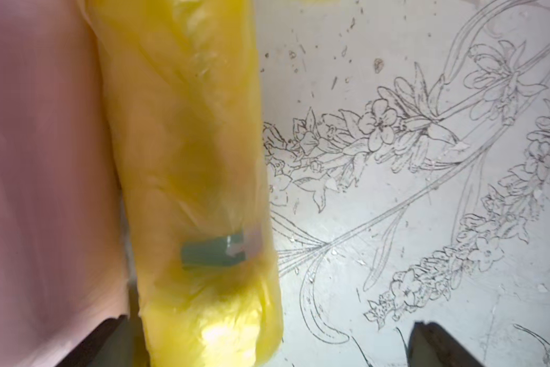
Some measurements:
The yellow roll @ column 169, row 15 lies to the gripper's left.
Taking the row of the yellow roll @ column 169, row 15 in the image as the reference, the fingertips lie below it.
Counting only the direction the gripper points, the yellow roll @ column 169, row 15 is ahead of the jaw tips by 4.2 cm.
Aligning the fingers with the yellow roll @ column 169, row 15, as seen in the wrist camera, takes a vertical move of 7.2 cm up.
